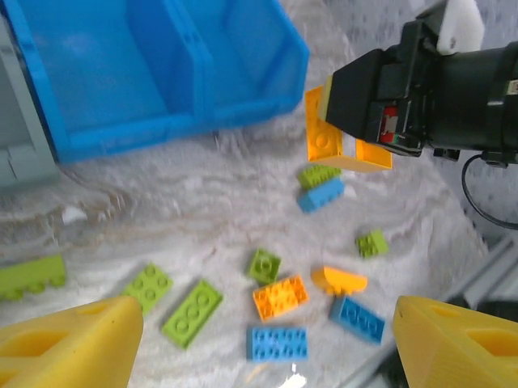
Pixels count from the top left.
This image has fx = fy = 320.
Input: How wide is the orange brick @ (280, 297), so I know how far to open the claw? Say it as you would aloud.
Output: Three centimetres
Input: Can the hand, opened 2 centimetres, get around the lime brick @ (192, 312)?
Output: No
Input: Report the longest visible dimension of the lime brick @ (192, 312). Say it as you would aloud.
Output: Six centimetres
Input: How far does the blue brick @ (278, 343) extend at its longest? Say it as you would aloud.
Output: Seven centimetres
